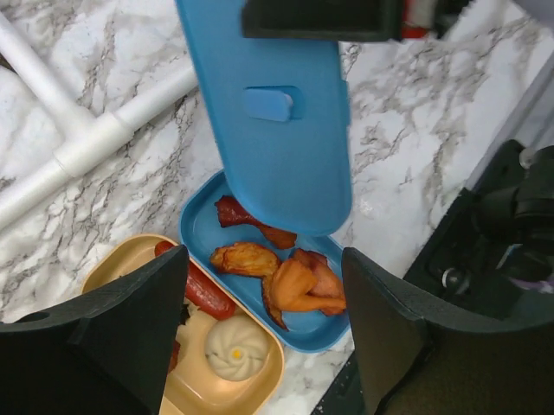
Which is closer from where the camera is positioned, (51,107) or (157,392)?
(157,392)

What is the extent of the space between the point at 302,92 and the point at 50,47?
12.46 inches

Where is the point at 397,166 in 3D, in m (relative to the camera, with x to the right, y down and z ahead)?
(0.135, -0.052, 0.389)

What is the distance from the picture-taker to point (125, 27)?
36.2 centimetres

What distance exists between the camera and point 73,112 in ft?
1.04

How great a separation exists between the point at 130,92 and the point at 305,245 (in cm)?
24.3

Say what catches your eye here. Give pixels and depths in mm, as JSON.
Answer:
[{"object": "beige tray", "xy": [117, 263], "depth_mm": 316}, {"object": "blue lid", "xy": [268, 112], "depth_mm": 203}, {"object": "red sausage", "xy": [206, 296], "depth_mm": 309}, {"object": "blue tray", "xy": [195, 226], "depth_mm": 339}, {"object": "beige bun", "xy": [232, 347], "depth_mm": 301}]

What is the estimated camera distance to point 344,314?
0.33 m

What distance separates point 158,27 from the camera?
0.37 meters

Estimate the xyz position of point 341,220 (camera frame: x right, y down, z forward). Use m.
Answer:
(0.039, 0.005, 0.217)

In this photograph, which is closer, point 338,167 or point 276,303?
point 338,167

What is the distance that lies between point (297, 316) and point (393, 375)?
0.27m

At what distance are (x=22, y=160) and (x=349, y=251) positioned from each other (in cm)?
34.7

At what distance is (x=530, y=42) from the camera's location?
17.25 inches

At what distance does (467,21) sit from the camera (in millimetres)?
428

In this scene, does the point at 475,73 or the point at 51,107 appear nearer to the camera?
the point at 51,107

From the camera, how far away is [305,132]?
0.20m

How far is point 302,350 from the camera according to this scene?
30.6 centimetres
